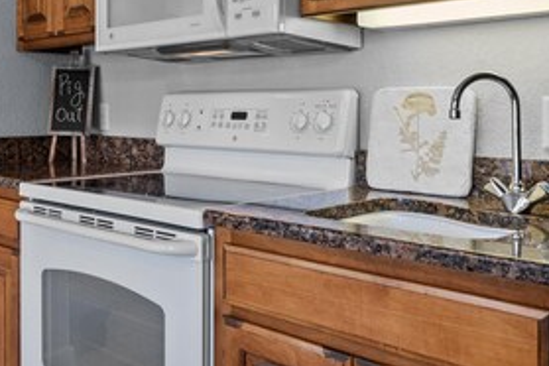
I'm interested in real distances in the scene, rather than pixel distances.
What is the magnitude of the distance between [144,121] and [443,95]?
3.87 ft

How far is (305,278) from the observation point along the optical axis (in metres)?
1.33

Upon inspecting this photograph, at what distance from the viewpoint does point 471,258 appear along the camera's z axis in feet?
3.63

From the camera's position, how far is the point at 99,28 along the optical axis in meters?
2.08

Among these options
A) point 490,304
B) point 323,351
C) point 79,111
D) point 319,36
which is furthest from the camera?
point 79,111

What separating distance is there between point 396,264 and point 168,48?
1144mm

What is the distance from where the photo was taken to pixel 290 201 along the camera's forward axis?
160 cm

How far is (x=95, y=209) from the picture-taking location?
1.67m

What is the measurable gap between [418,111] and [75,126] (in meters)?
1.39

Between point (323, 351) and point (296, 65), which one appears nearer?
point (323, 351)

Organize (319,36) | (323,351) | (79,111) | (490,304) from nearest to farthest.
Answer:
1. (490,304)
2. (323,351)
3. (319,36)
4. (79,111)

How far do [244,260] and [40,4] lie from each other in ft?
4.87

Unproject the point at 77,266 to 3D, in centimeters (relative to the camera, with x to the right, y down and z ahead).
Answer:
(-52, 22, 174)

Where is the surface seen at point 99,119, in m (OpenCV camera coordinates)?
(-0.71, -0.26, 2.67)

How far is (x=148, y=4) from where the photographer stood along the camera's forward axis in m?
1.94

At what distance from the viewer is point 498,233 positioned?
1472mm

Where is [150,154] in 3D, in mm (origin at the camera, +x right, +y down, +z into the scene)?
(-464, -106, 2480)

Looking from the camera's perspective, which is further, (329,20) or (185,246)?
(329,20)

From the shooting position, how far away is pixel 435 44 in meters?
1.80

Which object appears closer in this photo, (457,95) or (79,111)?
(457,95)

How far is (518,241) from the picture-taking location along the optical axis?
1240mm

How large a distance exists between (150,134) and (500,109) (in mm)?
1274

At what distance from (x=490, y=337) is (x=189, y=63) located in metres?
1.52
